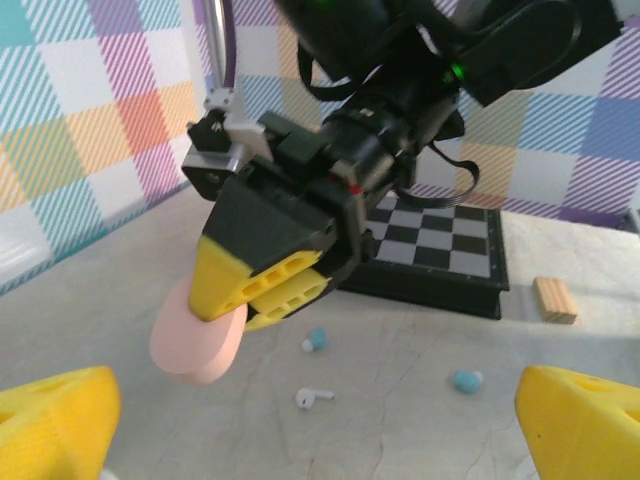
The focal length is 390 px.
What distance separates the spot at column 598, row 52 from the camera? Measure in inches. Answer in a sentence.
Along the camera's viewing axis, the spot at column 598, row 52 is 21.2 in out.
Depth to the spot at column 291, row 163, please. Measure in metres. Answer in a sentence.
Seen from the camera, the spot at column 291, row 163 lies at a depth of 0.194 m.
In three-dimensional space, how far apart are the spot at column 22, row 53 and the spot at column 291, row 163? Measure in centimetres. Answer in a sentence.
A straight line from the spot at column 22, row 53 to the spot at column 291, row 163 would be 48.1 cm long.
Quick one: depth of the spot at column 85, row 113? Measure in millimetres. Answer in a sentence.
The spot at column 85, row 113 appears at a camera distance of 557 mm.
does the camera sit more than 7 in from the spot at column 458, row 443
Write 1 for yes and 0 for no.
1
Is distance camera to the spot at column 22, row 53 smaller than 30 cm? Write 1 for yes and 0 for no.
0
